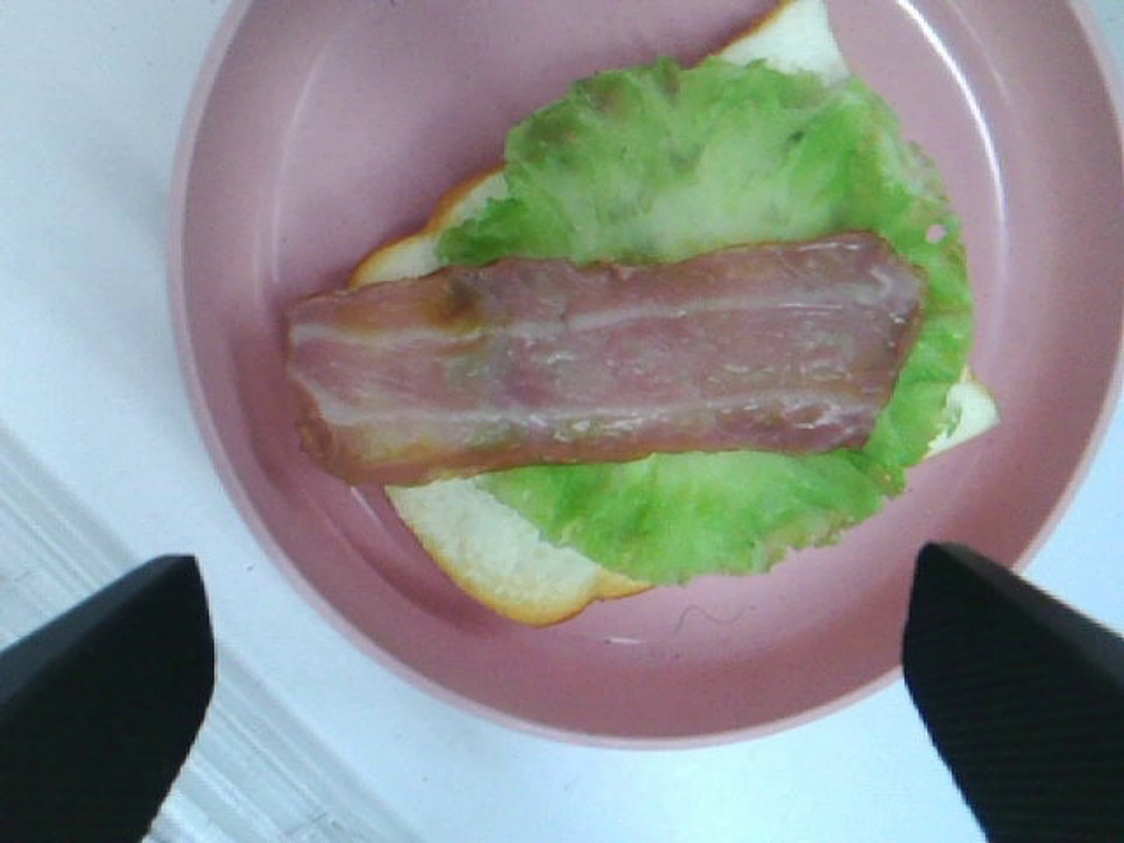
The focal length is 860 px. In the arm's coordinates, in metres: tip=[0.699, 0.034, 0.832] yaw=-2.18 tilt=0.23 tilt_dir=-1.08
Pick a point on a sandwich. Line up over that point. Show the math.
Sandwich: at (664, 350)
Going straight down, the gripper lands at: (517, 479)
Gap right in the picture ≈ 0.028 m
Gap up in the picture ≈ 0.030 m
Picture right, in the arm's axes = (cos(yaw), sin(yaw)) = (cos(-2.18), sin(-2.18)) = (-0.572, -0.820)
Picture up, in the arm's axes = (-sin(yaw), cos(yaw)) = (0.820, -0.572)
Move = gap right × picture right + gap up × picture up = 0.028 × (-0.572, -0.820) + 0.030 × (0.820, -0.572) = (0.009, -0.040) m
New position = tip + move = (0.699, 0.034) + (0.009, -0.040) = (0.708, -0.006) m
Length of the move = √(0.009² + (-0.040)²) = 0.041 m
Lined up before the move (within 0.02 m)? 0.041 ≥ 0.02, so no
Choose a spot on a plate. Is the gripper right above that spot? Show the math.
Plate: at (341, 113)
Going straight down, the gripper lands at: (517, 479)
Gap right in the picture ≈ -0.039 m
Gap up in the picture ≈ 0.078 m
Picture right, in the arm's axes = (cos(yaw), sin(yaw)) = (cos(-2.18), sin(-2.18)) = (-0.572, -0.820)
Picture up, in the arm's axes = (-sin(yaw), cos(yaw)) = (0.820, -0.572)
Move = gap right × picture right + gap up × picture up = -0.039 × (-0.572, -0.820) + 0.078 × (0.820, -0.572) = (0.086, -0.013) m
New position = tip + move = (0.699, 0.034) + (0.086, -0.013) = (0.785, 0.021) m
Length of the move = √(0.086² + (-0.013)²) = 0.087 m
Lined up (within 0.02 m)? 0.087 ≥ 0.02, so no
